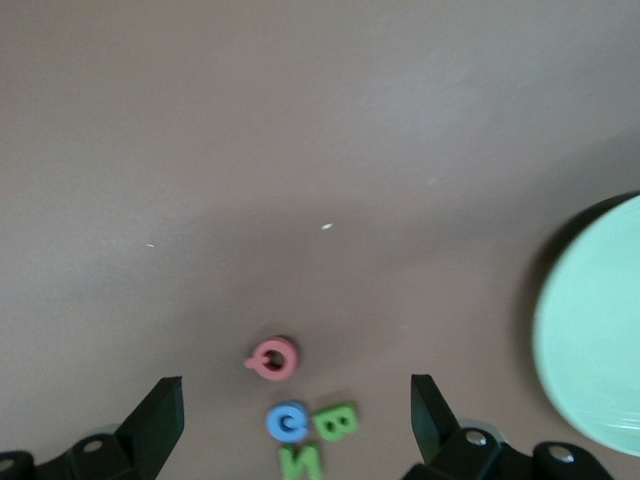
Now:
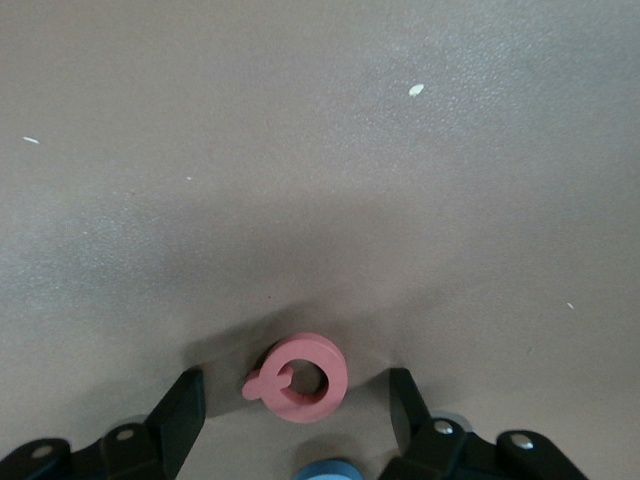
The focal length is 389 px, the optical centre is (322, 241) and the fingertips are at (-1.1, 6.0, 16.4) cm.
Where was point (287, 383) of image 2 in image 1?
[266, 361]
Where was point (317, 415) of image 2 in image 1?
[282, 376]
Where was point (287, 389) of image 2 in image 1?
[266, 363]
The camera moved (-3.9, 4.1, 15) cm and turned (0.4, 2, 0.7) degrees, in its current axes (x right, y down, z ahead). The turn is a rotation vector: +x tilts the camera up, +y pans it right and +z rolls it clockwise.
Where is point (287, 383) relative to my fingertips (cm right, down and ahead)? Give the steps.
Same point in image 1: (266, 361)
Lens distortion: small
Without the rotation = (266, 361) rotated by (-0.4, -2, -0.7) degrees = (253, 365)
Disparity in x = 253 - 287 = -34 px
Pixels from centre = 253 - 322 = -69 px
Depth = (focal length * move right - pixels from centre * move ahead) / disparity = (389 * (-3.9) - (-69) * 15) / (-34) = (-1517.1 - (-1035)) / (-34) = -482.1 / (-34) = 14.2 cm
Right of the camera = (x - centre x) * depth / focal length = (287 - 322) * 14.2 / 389 = -1.3 cm
Down from the camera = (y - centre y) * depth / focal length = (383 - 241) * 14.2 / 389 = 5.2 cm
Offset = (right, down, depth) - fingertips = (-1.3, 5.2, 14.2) - (-1.1, 6.0, 16.4) = (-0.2, -0.8, -2.2) cm
Would closing now pinch that exact spot? maybe
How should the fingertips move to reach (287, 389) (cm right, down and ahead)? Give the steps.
Same point in image 1: (266, 363)
Lens distortion: small
Without the rotation = (266, 363) rotated by (-0.4, -2, -0.7) degrees = (253, 367)
Disparity in x = 253 - 287 = -34 px
Pixels from centre = 253 - 322 = -69 px
Depth = (focal length * move right - pixels from centre * move ahead) / disparity = (389 * (-3.9) - (-69) * 15) / (-34) = (-1517.1 - (-1035)) / (-34) = -482.1 / (-34) = 14.2 cm
Right of the camera = (x - centre x) * depth / focal length = (287 - 322) * 14.2 / 389 = -1.3 cm
Down from the camera = (y - centre y) * depth / focal length = (389 - 241) * 14.2 / 389 = 5.4 cm
Offset = (right, down, depth) - fingertips = (-1.3, 5.4, 14.2) - (-1.1, 6.0, 16.4) = (-0.2, -0.6, -2.2) cm
Would closing now pinch that exact spot? yes
